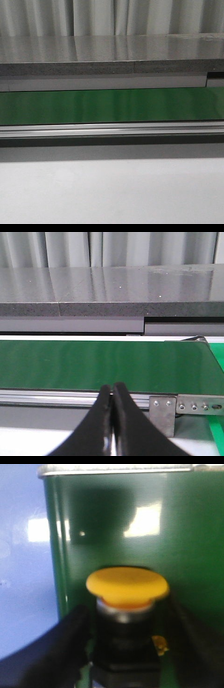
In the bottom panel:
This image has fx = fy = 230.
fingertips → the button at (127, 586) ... 2.9 cm
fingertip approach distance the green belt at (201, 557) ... 1.7 cm
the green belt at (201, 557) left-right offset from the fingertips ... right by 4.0 cm
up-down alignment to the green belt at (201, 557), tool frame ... up by 3.4 cm
